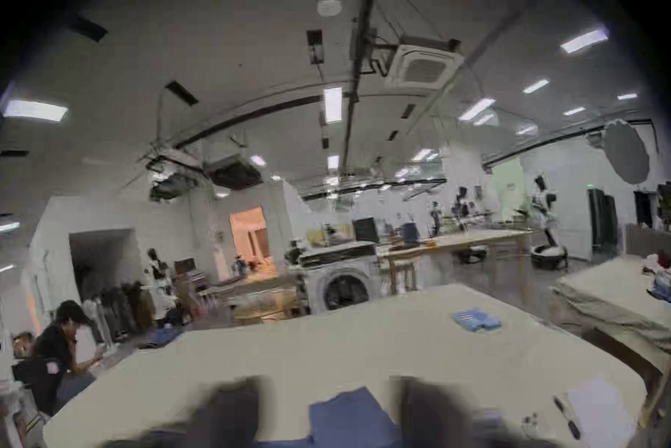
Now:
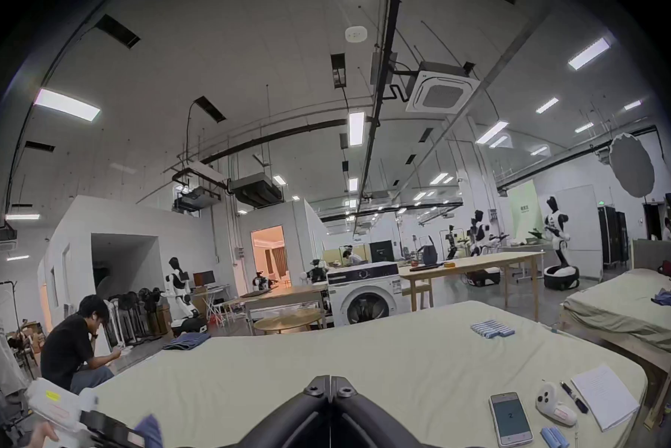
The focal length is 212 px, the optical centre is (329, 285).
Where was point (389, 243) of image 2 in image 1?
[371, 220]
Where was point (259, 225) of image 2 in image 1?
[239, 207]
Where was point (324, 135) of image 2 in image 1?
[302, 112]
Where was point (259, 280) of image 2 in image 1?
[238, 264]
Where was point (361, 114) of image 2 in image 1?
[338, 89]
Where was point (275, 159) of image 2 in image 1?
[251, 139]
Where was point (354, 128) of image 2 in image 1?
[331, 104]
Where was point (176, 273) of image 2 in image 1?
[155, 264]
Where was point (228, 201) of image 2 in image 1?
[204, 186]
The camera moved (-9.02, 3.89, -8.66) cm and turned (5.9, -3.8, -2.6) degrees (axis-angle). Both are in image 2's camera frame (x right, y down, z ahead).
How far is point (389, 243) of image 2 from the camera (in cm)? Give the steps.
Same point in image 1: (371, 220)
Lens distortion: small
With the camera's turn undone = (371, 220) rotated by (-5.9, 3.8, 2.6) degrees = (387, 245)
Disparity in x = 387 − 389 = -2 px, too small to triangulate
Depth ≈ 826.8 cm
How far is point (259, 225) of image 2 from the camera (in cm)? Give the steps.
Same point in image 1: (239, 207)
Lens distortion: too large to triangulate
Depth ≈ 661.6 cm
